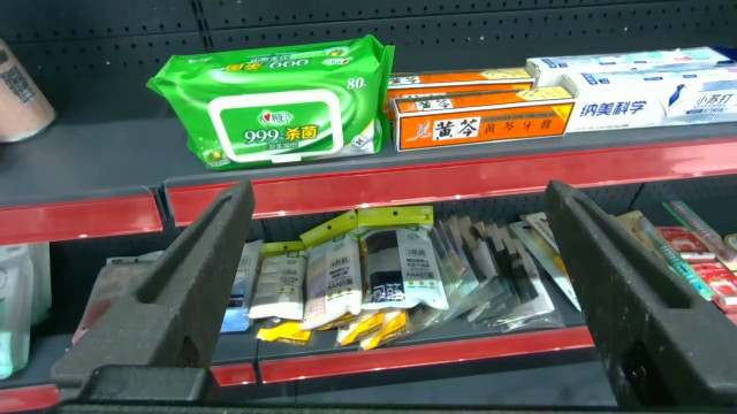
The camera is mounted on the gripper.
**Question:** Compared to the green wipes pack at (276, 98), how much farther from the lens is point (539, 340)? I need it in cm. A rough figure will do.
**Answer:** 57

